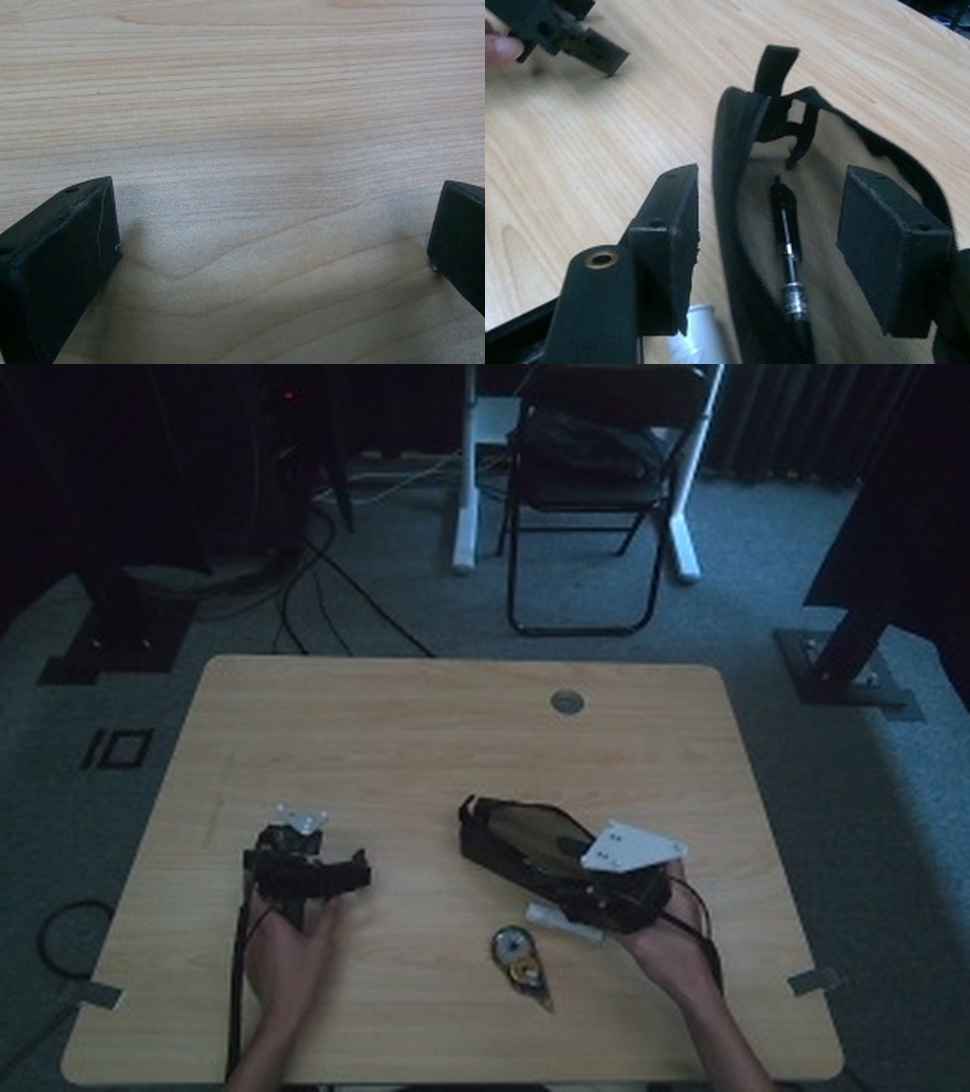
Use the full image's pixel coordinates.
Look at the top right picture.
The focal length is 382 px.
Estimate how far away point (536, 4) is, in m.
0.234
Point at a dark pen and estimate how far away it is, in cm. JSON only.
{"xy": [787, 251], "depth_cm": 20.8}
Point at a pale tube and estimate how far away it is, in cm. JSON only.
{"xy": [704, 352], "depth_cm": 15.8}
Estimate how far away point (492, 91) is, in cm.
27.9
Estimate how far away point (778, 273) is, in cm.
20.9
